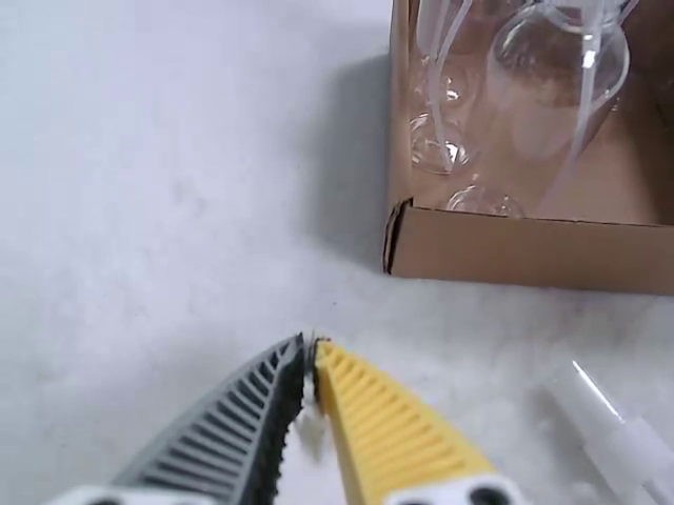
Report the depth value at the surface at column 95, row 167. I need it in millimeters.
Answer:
roughly 234 millimeters
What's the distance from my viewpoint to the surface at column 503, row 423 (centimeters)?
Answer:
roughly 17.5 centimeters
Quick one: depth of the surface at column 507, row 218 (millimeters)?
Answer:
roughly 168 millimeters
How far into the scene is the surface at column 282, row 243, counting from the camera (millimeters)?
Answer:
roughly 212 millimeters
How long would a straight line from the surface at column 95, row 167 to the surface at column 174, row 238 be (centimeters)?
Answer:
roughly 6.1 centimeters
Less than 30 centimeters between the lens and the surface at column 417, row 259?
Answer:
yes
